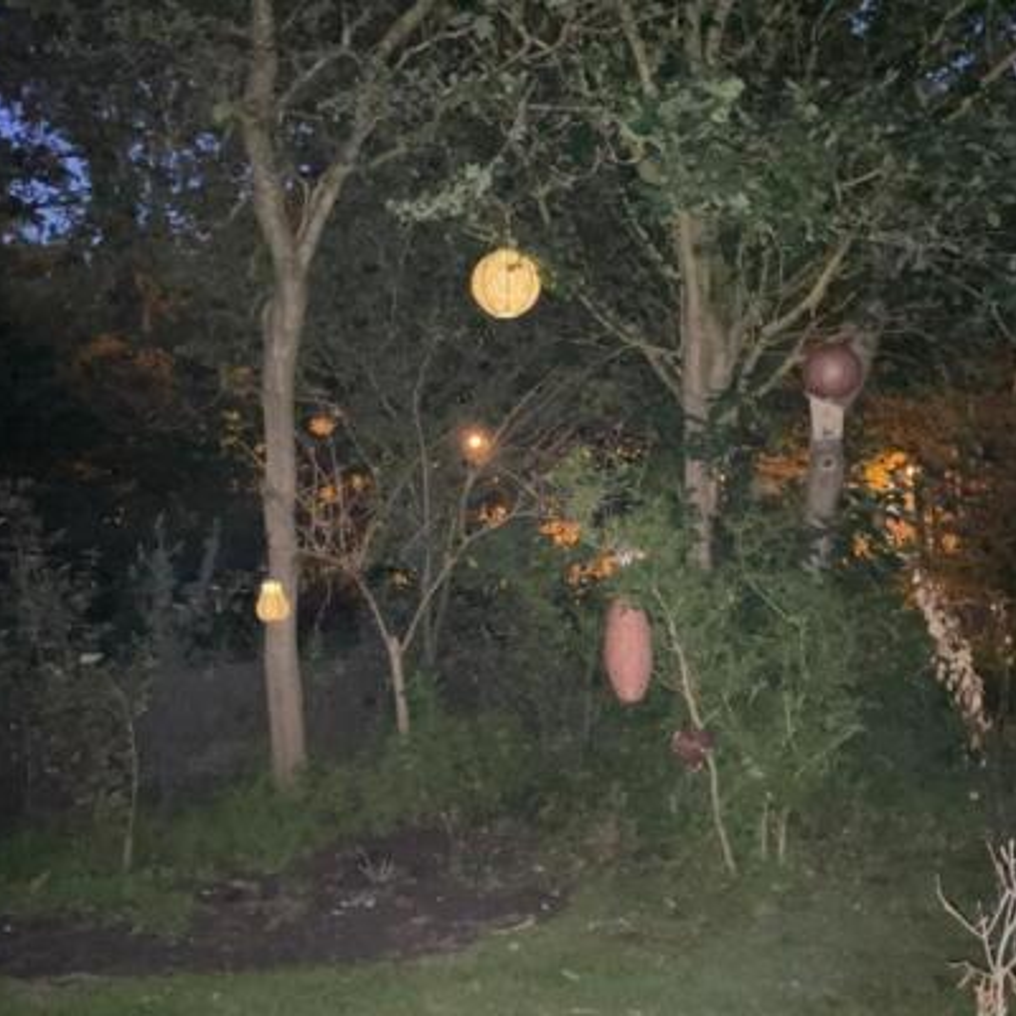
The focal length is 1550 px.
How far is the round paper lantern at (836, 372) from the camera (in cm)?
791.6
